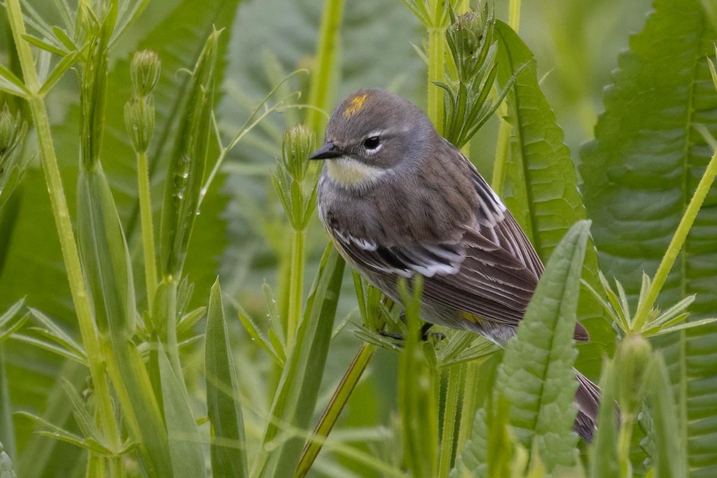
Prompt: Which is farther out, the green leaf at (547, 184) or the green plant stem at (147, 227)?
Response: the green leaf

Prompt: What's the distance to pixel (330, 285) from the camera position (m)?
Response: 0.373 m

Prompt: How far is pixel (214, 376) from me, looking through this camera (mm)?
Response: 340 mm

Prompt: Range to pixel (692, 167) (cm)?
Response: 43.4 cm

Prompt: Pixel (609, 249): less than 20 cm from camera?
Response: no

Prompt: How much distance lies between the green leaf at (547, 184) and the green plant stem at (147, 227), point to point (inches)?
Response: 5.0 in

